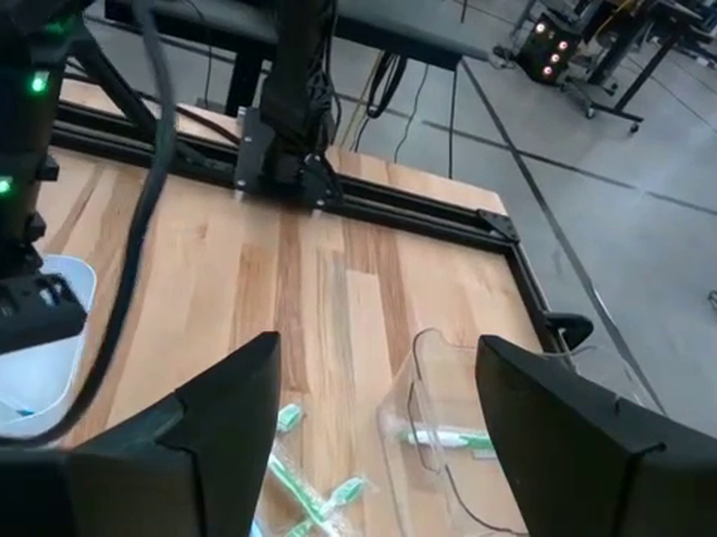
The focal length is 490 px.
does the camera sit more than 20 in from the point at (517, 243)
yep

So how far away from us is the point at (457, 41) in this picture? (Unit: inches) No need to be exact. Leave out the unit.
40

Estimate the camera's range to the point at (475, 495). (Unit: inches) No need to be exact. Leave out the unit.
18

What's the depth of the point at (704, 142) in this frame? (Unit: inches) No need to be exact. Leave out the unit.
202

Which sits closer to the camera, the point at (82, 373) or the point at (436, 164), in this frame?
point at (82, 373)

Depth of the point at (566, 63) from the viewer? (Unit: inches) No need to be exact. Leave out the unit.
178

